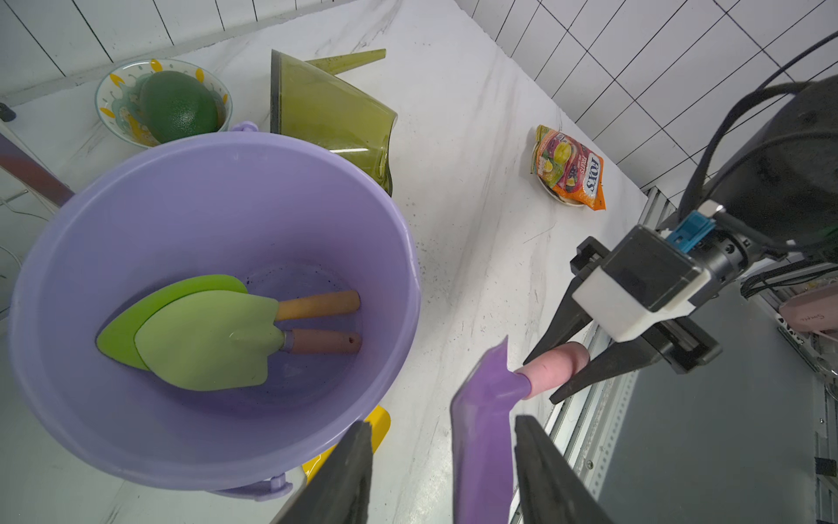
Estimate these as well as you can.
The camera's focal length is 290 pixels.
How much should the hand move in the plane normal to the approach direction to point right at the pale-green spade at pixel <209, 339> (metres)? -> The sideways and vertical offset from the gripper's axis to the pale-green spade at pixel <209, 339> is 0.172 m left and 0.063 m down.
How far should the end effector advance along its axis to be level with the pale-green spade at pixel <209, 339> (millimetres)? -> Around 114 mm to go.
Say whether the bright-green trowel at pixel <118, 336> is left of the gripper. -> Yes
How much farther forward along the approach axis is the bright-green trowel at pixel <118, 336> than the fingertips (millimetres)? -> The bright-green trowel at pixel <118, 336>: 81 mm.
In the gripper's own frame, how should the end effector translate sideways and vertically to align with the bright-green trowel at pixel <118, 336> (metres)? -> The alignment correction needed for the bright-green trowel at pixel <118, 336> in gripper coordinates is 0.196 m left and 0.032 m down.
